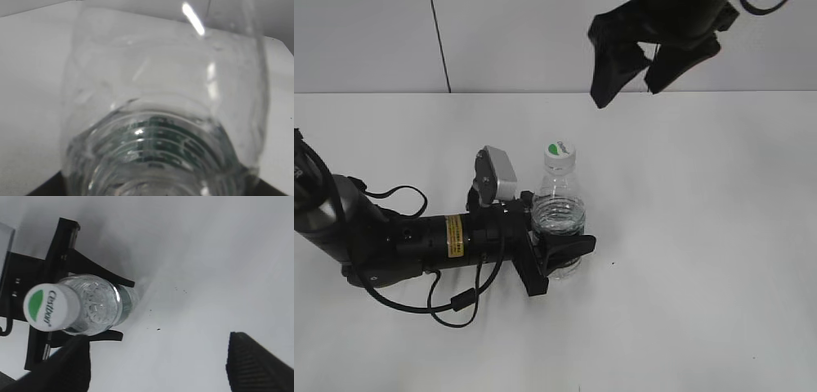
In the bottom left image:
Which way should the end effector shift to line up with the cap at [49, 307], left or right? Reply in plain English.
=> Relative to my fingers, the cap at [49, 307] is on my left.
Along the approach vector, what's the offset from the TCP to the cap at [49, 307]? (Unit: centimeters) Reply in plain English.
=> For the fingertips to be even with the cap at [49, 307], the arm must advance 5.3 cm.
